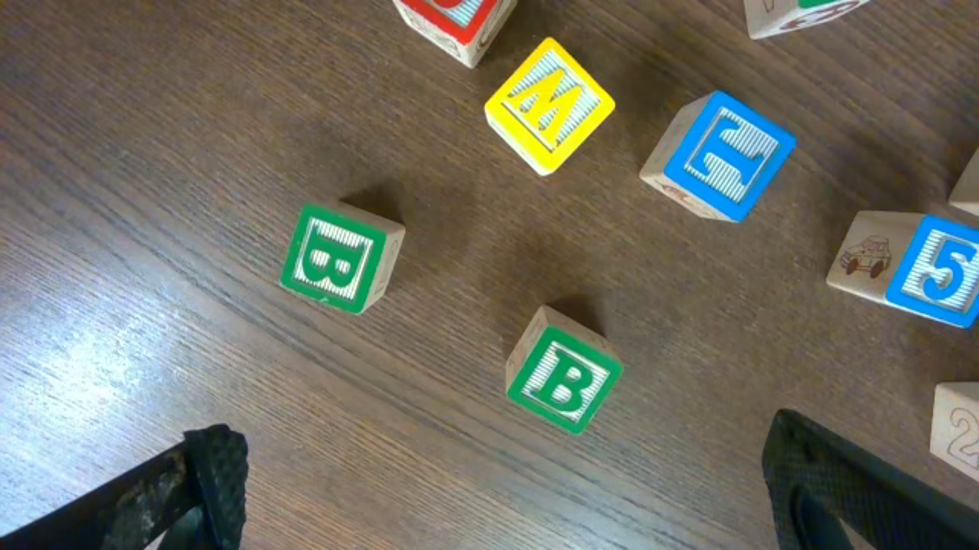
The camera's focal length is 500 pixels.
**Tell me whether the blue block located at (933,289) is left or right of the end effector. Format: JSON**
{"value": "right"}

**Looking at the image, is the pale block located at (956,396) situated on the gripper's left or right? Format: JSON**
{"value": "right"}

**Along the gripper's forward direction, how far do the fingertips have left to the pale block located at (956,396), in meters? Format: JSON**
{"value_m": 0.076}

